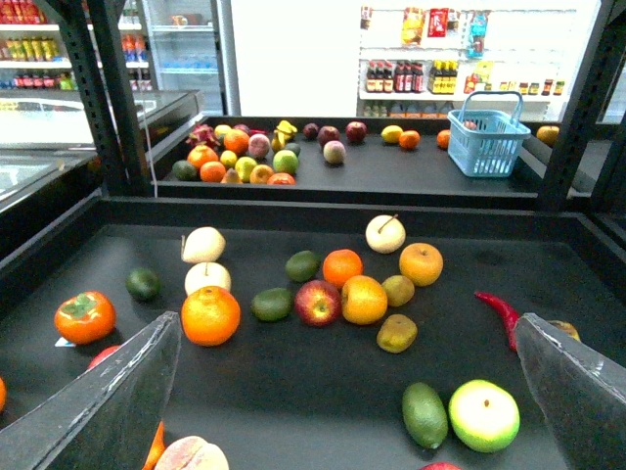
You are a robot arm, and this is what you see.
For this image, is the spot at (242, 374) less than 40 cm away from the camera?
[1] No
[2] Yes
1
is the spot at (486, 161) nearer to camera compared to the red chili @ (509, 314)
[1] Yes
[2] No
2
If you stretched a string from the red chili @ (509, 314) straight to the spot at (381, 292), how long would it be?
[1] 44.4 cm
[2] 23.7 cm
2
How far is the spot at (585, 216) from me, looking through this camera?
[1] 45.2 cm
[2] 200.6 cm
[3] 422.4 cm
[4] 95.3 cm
4
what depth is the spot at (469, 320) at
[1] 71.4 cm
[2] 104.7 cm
1
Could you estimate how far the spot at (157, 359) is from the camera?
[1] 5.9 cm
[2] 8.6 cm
2
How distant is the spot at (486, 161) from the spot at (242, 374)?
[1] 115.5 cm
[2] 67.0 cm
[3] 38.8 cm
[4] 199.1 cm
1
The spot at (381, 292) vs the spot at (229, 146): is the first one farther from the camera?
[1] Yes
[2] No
2
